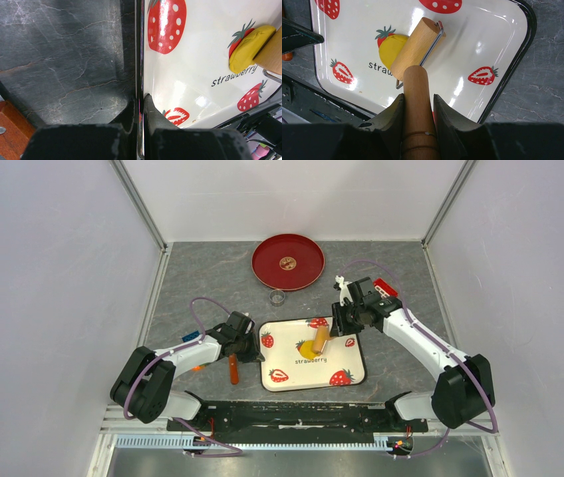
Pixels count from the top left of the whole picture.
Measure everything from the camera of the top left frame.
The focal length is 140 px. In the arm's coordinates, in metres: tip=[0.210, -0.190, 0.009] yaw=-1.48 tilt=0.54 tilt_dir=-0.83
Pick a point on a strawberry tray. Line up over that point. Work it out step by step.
Strawberry tray: pixel (186, 80)
Spot straight below the gripper: (139, 96)
Error right in the picture ≈ 0.062 m
Error up in the picture ≈ 0.004 m
Picture right, in the arm's axes = (cos(yaw), sin(yaw)) = (cos(-1.48), sin(-1.48)) = (0.091, -0.996)
Picture up, in the arm's axes = (-sin(yaw), cos(yaw)) = (0.996, 0.091)
Move = error right * picture right + error up * picture up = 0.062 * (0.091, -0.996) + 0.004 * (0.996, 0.091) = (0.010, -0.061) m
New position = tip + move = (0.210, -0.190) + (0.010, -0.061) = (0.220, -0.251) m
Distance to move = sqrt(0.010^2 + (-0.061)^2) = 0.062 m
Already lined up (within 0.02 m)? 0.062 >= 0.02, so no
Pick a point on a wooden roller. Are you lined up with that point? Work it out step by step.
Wooden roller: pixel (271, 55)
Spot straight below the gripper: (139, 96)
Error right in the picture ≈ 0.176 m
Error up in the picture ≈ 0.024 m
Picture right, in the arm's axes = (cos(yaw), sin(yaw)) = (cos(-1.48), sin(-1.48)) = (0.091, -0.996)
Picture up, in the arm's axes = (-sin(yaw), cos(yaw)) = (0.996, 0.091)
Move = error right * picture right + error up * picture up = 0.176 * (0.091, -0.996) + 0.024 * (0.996, 0.091) = (0.040, -0.173) m
New position = tip + move = (0.210, -0.190) + (0.040, -0.173) = (0.250, -0.363) m
Distance to move = sqrt(0.040^2 + (-0.173)^2) = 0.178 m
Lined up (within 0.02 m)? 0.178 >= 0.02, so no
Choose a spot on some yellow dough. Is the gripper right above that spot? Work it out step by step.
Yellow dough: pixel (248, 50)
Spot straight below the gripper: (139, 96)
Error right in the picture ≈ 0.151 m
Error up in the picture ≈ 0.029 m
Picture right, in the arm's axes = (cos(yaw), sin(yaw)) = (cos(-1.48), sin(-1.48)) = (0.091, -0.996)
Picture up, in the arm's axes = (-sin(yaw), cos(yaw)) = (0.996, 0.091)
Move = error right * picture right + error up * picture up = 0.151 * (0.091, -0.996) + 0.029 * (0.996, 0.091) = (0.043, -0.148) m
New position = tip + move = (0.210, -0.190) + (0.043, -0.148) = (0.253, -0.338) m
Distance to move = sqrt(0.043^2 + (-0.148)^2) = 0.154 m
Lined up (within 0.02 m)? 0.154 >= 0.02, so no
